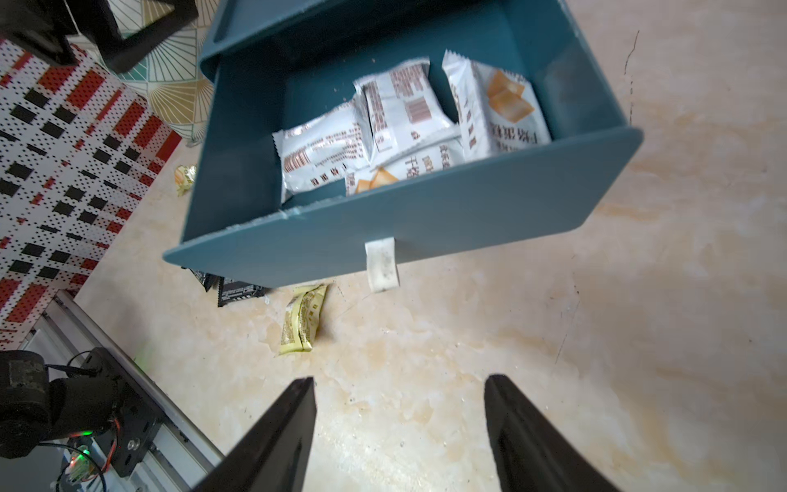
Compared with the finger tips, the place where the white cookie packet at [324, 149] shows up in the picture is higher.
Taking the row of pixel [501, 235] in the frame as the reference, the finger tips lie below it.
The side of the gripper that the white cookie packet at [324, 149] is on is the left.
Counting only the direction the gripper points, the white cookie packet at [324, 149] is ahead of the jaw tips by 11 cm.
